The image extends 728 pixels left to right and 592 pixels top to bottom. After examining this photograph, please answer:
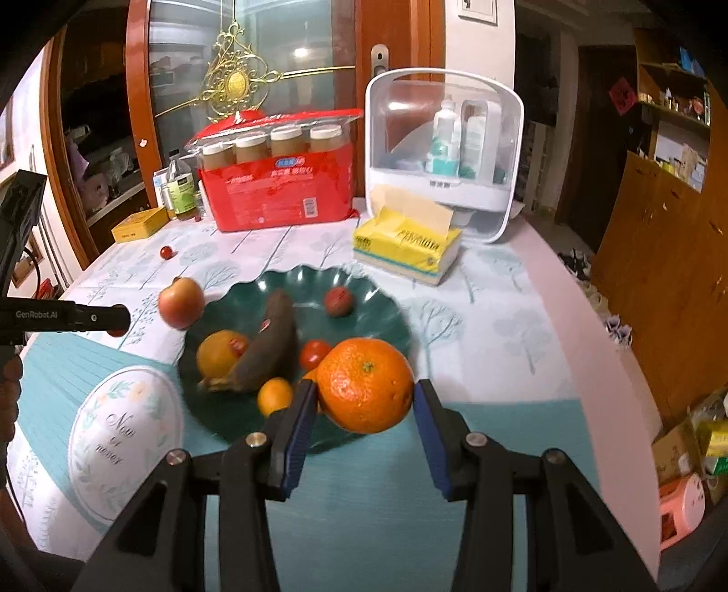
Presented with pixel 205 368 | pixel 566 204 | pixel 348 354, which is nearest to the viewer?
pixel 348 354

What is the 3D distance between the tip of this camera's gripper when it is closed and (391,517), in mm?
123

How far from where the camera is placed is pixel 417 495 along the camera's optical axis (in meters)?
0.180

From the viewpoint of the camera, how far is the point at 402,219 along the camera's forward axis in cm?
36.5

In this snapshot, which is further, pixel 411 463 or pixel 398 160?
pixel 398 160

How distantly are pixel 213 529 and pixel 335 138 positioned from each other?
1.762 feet

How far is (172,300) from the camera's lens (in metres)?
0.277

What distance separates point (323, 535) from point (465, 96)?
0.626 metres

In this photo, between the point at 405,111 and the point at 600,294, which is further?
the point at 600,294

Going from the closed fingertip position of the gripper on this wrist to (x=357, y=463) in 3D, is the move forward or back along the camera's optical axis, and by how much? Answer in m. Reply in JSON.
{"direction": "forward", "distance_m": 0.072}

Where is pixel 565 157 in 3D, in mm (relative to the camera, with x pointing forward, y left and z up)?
(1955, -2032, 1587)

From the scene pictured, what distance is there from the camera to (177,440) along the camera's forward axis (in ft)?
0.666

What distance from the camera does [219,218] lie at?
484mm

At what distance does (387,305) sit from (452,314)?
3.33 inches

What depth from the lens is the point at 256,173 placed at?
418 millimetres

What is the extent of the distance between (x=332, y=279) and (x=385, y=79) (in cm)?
34.1

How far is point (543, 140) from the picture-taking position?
2.108 metres

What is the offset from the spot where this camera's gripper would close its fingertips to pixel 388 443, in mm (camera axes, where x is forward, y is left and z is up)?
(85, -18, -72)

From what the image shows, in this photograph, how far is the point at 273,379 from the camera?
0.225 meters

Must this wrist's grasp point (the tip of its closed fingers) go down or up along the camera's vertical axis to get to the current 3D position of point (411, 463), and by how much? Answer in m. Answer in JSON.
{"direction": "down", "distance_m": 0.084}

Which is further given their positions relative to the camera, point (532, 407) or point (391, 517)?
point (532, 407)

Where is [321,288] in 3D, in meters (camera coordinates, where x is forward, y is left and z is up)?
(0.343, 0.055, 0.032)

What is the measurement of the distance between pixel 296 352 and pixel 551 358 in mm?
286

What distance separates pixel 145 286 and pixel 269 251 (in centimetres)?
25.0

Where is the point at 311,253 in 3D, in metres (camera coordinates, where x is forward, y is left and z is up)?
(0.432, 0.087, 0.095)

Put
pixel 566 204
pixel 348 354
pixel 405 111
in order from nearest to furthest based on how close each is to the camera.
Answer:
pixel 348 354 < pixel 405 111 < pixel 566 204

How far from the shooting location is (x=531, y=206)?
2.581 metres
